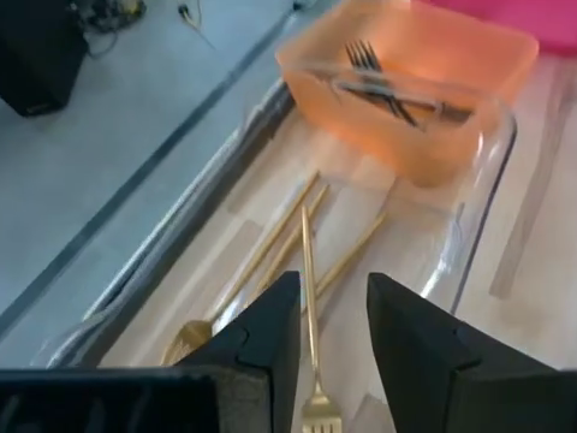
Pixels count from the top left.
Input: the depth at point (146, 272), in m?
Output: 0.317 metres
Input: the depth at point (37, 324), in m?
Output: 1.378 metres
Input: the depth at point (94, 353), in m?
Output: 0.293 metres
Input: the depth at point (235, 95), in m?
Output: 1.839 metres
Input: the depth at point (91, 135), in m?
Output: 1.918 metres
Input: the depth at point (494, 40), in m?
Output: 0.306 metres
